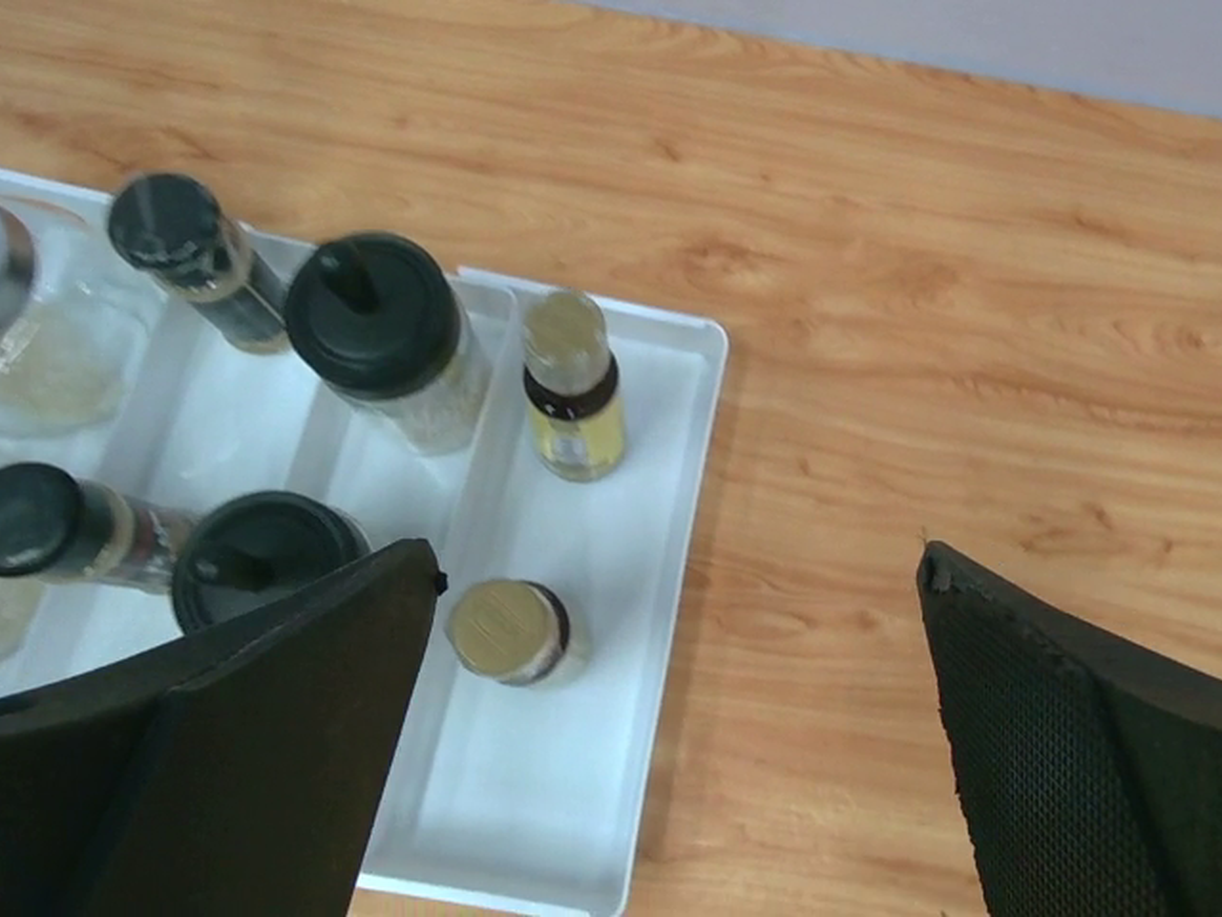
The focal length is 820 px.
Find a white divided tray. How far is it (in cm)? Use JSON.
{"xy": [508, 820], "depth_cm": 37.0}
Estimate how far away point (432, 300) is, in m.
0.311
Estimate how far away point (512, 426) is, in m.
0.414
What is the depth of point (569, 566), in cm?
40.2
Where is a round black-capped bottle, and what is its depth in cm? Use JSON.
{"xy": [176, 237], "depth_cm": 31.2}
